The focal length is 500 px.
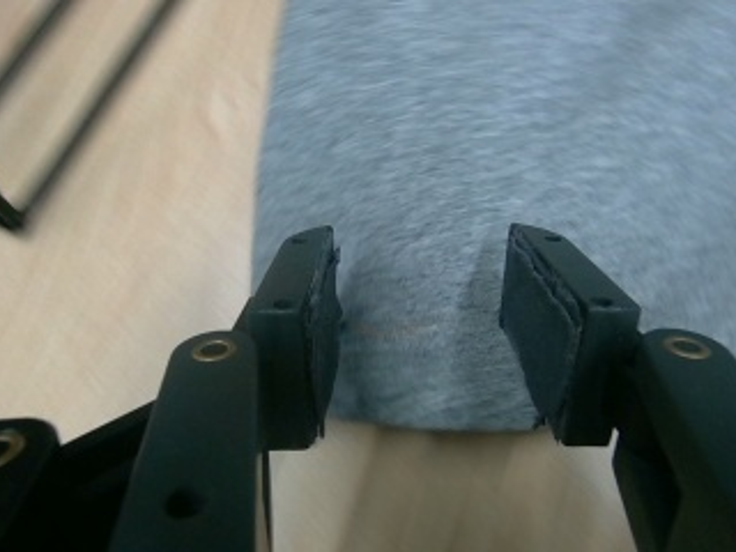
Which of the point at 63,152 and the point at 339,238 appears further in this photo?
the point at 63,152

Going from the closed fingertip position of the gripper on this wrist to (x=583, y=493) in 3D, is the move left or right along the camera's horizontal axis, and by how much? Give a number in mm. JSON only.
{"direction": "right", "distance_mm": 29}

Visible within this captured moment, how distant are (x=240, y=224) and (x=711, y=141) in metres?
0.121

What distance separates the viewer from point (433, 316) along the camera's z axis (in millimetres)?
107

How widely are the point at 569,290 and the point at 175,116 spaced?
11.3 centimetres

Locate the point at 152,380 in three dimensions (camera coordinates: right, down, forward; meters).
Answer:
(-0.049, 0.024, 0.116)

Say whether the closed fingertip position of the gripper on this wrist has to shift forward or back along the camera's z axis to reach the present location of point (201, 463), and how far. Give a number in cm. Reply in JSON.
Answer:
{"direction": "back", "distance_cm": 5.5}

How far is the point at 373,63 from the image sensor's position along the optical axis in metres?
0.130

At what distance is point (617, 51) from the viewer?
136 millimetres

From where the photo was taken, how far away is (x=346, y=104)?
0.124 meters

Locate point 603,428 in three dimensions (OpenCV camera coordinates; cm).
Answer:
(3.9, 2.5, 8.0)

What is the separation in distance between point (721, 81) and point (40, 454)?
0.555 feet

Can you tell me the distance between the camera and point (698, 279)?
106 millimetres

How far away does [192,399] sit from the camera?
6.4 cm

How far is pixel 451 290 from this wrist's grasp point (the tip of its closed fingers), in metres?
0.006

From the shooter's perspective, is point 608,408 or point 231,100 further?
point 231,100

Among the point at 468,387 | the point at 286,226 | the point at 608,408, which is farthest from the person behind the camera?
the point at 286,226

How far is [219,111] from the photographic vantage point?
0.136 meters

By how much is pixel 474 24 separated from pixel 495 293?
2.99 inches

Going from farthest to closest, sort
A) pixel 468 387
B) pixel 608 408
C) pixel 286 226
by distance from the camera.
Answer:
pixel 286 226
pixel 468 387
pixel 608 408

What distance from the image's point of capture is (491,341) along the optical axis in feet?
0.335

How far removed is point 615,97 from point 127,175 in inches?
5.12

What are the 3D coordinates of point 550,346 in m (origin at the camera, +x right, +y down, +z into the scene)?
(0.031, 0.012, 0.084)

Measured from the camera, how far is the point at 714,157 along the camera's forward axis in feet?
0.396

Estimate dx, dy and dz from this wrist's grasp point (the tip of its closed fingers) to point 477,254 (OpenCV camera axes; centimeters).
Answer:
(1.0, -0.7, -0.1)

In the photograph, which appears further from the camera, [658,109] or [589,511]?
[658,109]

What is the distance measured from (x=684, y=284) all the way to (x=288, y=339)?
3.40 inches
